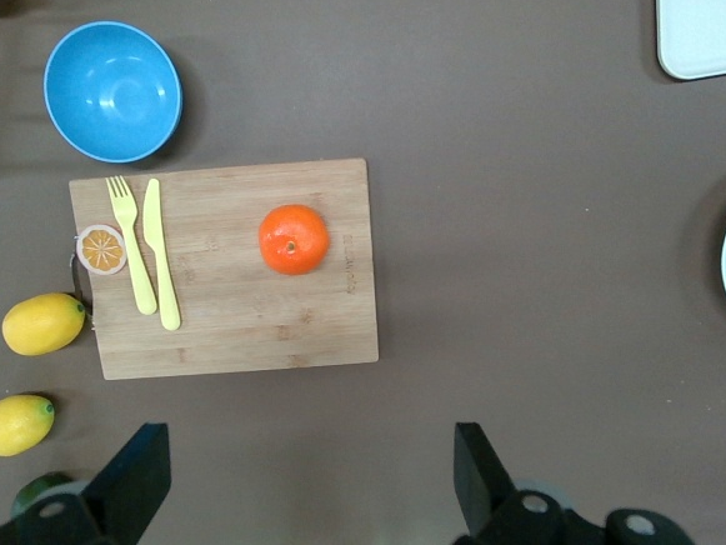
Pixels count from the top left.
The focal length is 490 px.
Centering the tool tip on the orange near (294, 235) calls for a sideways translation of 41 mm to the left.
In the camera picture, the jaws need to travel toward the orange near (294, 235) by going up.
